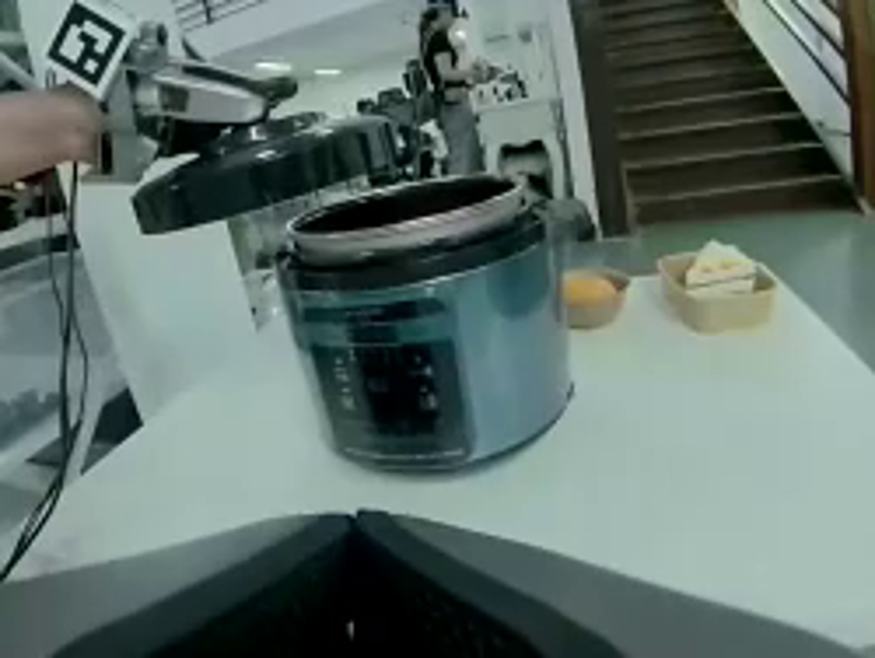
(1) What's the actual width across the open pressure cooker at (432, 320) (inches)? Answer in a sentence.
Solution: The physical width of the open pressure cooker at (432, 320) comes out to 8.3 inches.
